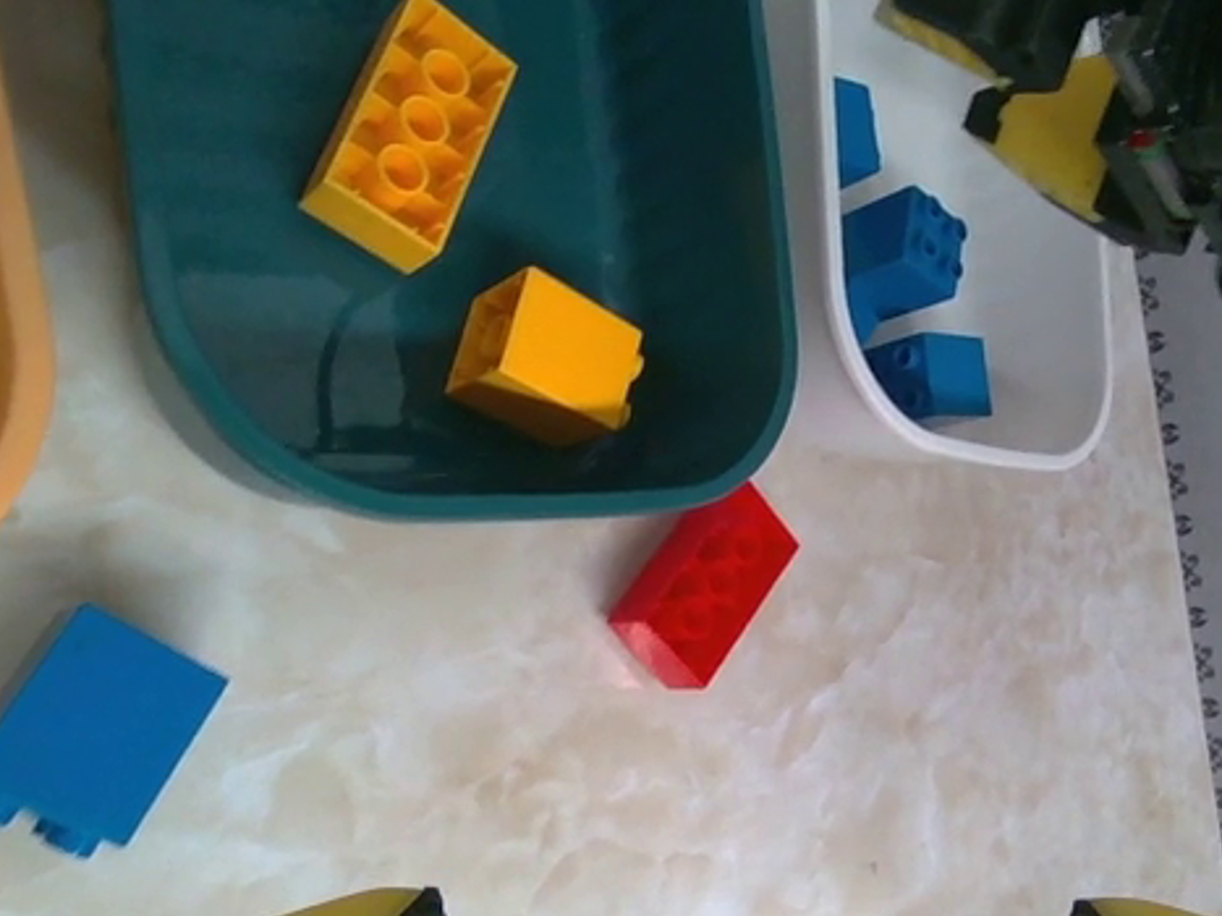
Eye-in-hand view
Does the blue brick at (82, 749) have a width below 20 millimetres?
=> no
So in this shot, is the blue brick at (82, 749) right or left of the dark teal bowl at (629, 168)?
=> left
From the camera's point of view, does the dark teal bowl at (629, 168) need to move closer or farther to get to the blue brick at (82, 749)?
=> closer
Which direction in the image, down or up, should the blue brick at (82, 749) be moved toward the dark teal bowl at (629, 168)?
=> up
